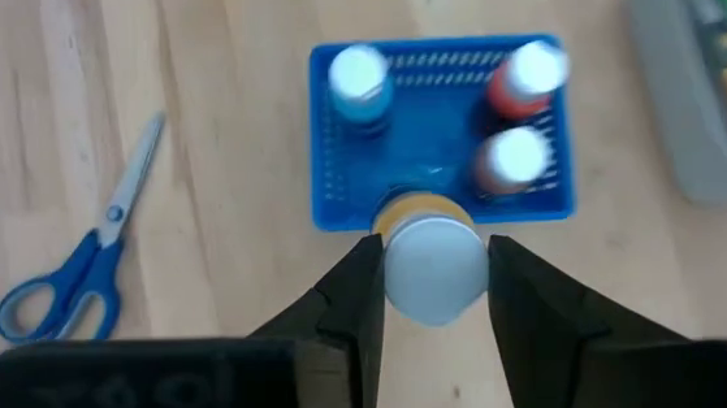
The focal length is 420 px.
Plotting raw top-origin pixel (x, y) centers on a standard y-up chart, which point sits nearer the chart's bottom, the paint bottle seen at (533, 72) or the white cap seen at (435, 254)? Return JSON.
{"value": "the paint bottle"}

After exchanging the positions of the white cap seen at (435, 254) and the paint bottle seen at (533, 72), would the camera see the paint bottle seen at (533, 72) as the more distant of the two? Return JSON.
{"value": "no"}

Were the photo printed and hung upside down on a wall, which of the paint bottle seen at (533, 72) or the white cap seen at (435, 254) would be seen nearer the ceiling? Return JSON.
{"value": "the white cap"}

